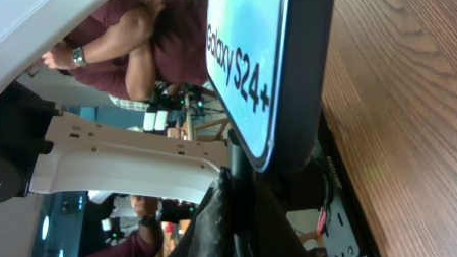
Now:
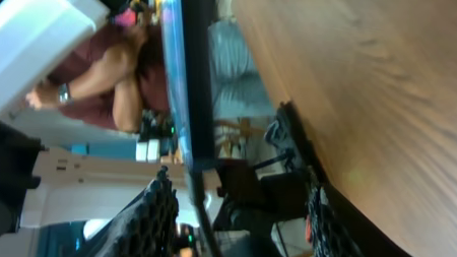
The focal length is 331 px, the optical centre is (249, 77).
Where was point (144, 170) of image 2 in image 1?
[161, 145]
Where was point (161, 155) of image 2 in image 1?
[168, 127]
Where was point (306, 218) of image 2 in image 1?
[319, 210]
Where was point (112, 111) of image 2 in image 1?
[124, 78]
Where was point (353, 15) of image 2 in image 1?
[398, 2]
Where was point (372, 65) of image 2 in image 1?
[413, 58]
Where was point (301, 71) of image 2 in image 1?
[328, 57]
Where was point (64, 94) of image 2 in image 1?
[78, 58]
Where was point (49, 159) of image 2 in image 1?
[62, 125]
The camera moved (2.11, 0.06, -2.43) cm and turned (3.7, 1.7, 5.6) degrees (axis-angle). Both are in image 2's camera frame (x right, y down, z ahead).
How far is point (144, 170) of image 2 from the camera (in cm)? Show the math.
Match in image 1: (161, 145)
Lens distortion: small
Corrected for the turn = (161, 145) rotated by (-3.7, -1.7, -5.6) degrees = (157, 177)
Parallax in x = 157 - 144 = 13 px
Pixels from centre = 157 - 249 = -92 px
Depth = (focal length * move right - pixels from centre * move ahead) / parallax = (331 * 2.11 - (-92) * (-2.43)) / 13 = (698.41 - 223.56) / 13 = 474.85 / 13 = 36.5 cm
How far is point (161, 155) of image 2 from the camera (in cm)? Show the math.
Match in image 1: (168, 127)
Lens distortion: small
Corrected for the turn = (168, 127) rotated by (-3.7, -1.7, -5.6) degrees = (163, 158)
Parallax in y = 158 - 155 = 3 px, too small to triangulate
Depth by eye ≈ 180.1 cm
